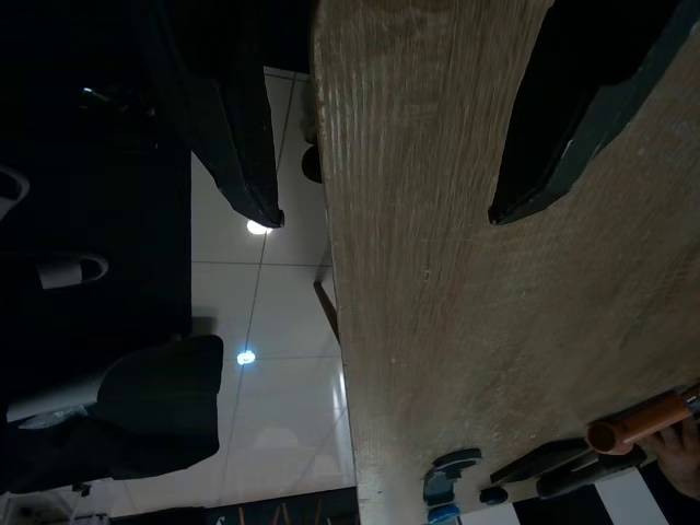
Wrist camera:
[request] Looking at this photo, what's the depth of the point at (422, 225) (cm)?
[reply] It's roughly 20.0 cm from the lens.
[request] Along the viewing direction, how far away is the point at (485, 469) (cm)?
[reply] 66.0 cm from the camera.
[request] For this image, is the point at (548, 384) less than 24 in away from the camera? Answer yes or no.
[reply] Yes.
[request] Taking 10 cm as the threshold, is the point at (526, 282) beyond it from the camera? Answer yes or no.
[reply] Yes.
